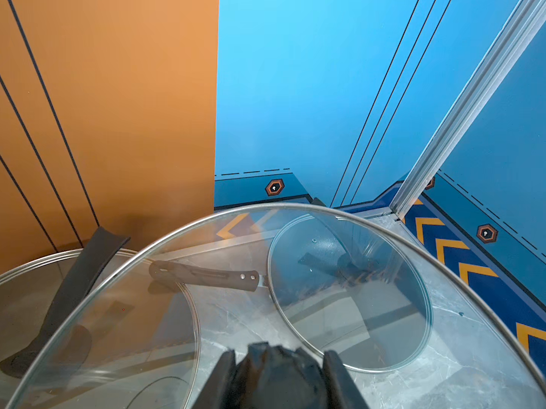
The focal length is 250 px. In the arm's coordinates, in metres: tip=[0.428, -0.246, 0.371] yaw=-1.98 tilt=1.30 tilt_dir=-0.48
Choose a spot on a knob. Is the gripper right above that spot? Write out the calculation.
Knob: pixel (280, 375)
Where the gripper would land: (281, 365)
Error right in the image ≈ -0.005 m
Error up in the image ≈ -0.009 m
Image right, in the arm's axes = (cos(yaw), sin(yaw)) = (cos(-1.98), sin(-1.98)) = (-0.398, -0.917)
Image up, in the arm's axes = (-sin(yaw), cos(yaw)) = (0.917, -0.398)
Move = error right × image right + error up × image up = -0.005 × (-0.398, -0.917) + (-0.009) × (0.917, -0.398) = (-0.006, 0.008) m
Goal = tip + move = (0.428, -0.246) + (-0.006, 0.008) = (0.422, -0.238) m
Length of the move = √((-0.006)² + 0.008²) = 0.010 m
Lined up (within 0.02 m)? 0.010 < 0.02, so yes
